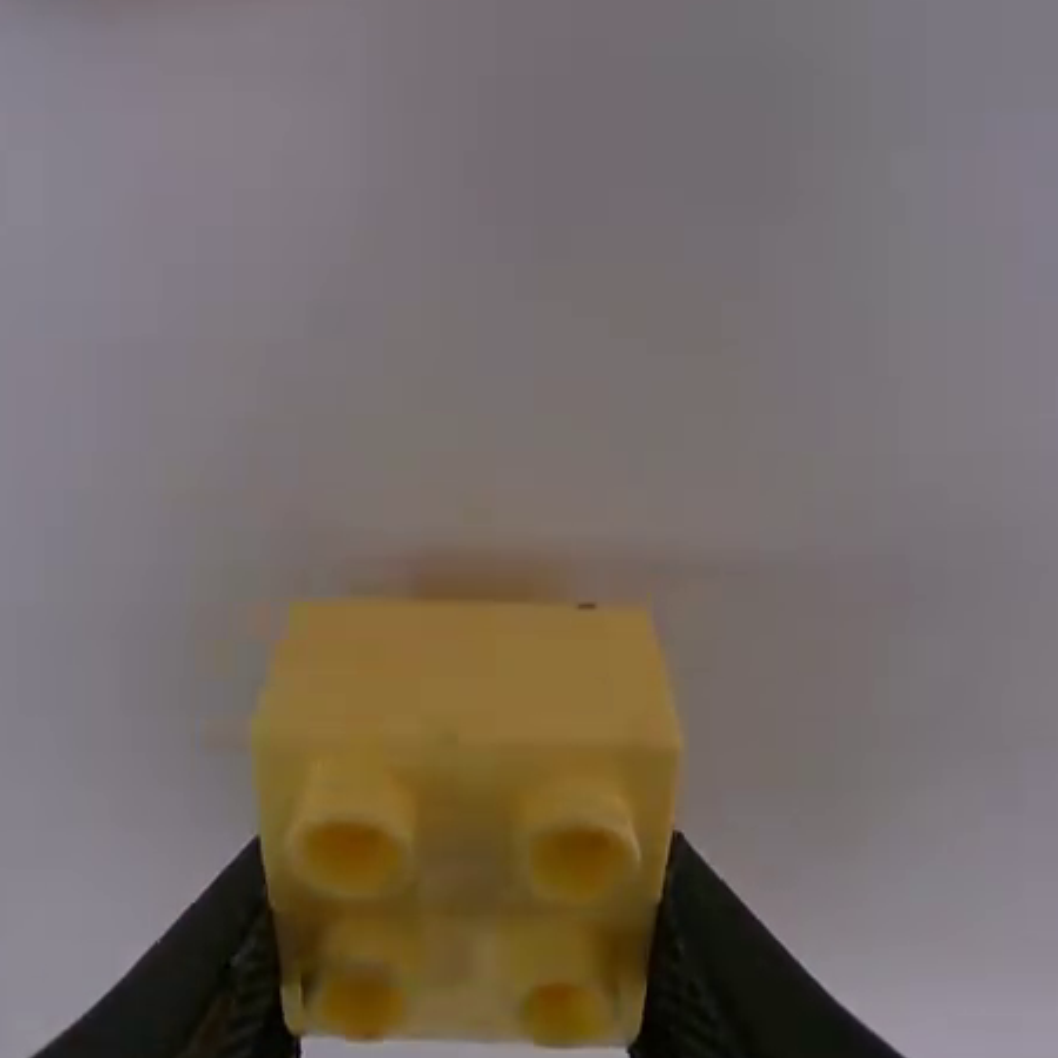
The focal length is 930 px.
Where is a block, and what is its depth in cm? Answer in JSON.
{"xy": [466, 760], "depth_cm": 6.9}
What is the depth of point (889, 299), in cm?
7.6
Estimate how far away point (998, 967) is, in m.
0.117
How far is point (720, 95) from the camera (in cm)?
6.9
